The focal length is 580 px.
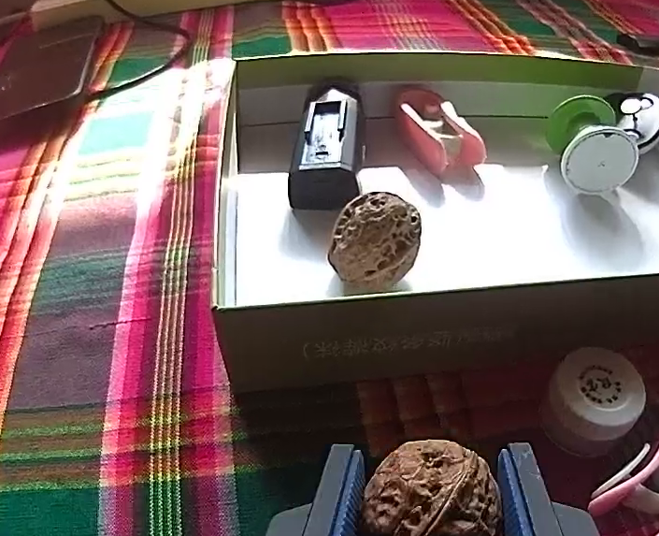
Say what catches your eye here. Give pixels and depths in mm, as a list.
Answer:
- cardboard box (522, 324): 152 mm
- red clip (440, 131): 242 mm
- walnut (430, 511): 98 mm

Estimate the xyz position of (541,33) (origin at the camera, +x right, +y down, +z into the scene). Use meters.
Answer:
(0.149, -0.176, 0.378)

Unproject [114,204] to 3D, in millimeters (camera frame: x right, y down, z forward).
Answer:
(-91, -27, 230)

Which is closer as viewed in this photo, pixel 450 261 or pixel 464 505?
pixel 464 505

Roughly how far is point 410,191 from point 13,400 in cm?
16.5

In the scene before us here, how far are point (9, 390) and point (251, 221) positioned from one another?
0.106 metres

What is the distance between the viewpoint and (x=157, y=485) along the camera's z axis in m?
0.143

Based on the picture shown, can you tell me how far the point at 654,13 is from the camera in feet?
1.521

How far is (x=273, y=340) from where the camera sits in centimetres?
14.6

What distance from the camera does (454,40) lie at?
13.87 inches

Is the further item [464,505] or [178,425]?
[178,425]

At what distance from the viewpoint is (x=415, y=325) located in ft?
0.486

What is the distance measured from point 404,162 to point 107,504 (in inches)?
6.86

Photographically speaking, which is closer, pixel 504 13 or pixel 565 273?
pixel 565 273

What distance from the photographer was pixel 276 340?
5.76 inches

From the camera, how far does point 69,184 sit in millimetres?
240

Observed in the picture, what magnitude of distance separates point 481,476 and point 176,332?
0.366 ft

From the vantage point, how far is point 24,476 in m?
0.144
